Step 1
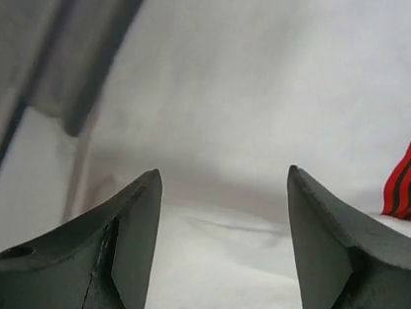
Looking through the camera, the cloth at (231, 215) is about 233mm away.
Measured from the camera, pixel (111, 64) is 157mm away.
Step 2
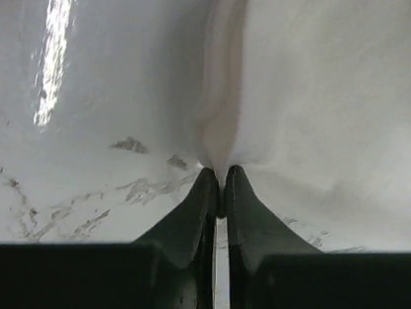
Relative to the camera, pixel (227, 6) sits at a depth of 127mm.
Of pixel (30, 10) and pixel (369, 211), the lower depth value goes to pixel (30, 10).
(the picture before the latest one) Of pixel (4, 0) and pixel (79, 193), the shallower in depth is pixel (4, 0).
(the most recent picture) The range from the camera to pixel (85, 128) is 146mm.
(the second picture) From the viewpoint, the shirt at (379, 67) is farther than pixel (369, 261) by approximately 114mm.
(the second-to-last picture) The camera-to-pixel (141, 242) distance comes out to 119mm.
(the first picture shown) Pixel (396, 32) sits 209mm from the camera.
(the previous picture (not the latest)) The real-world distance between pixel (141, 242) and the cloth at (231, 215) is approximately 119mm.
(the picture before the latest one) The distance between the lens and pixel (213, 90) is 182mm.
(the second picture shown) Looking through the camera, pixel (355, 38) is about 139mm away.
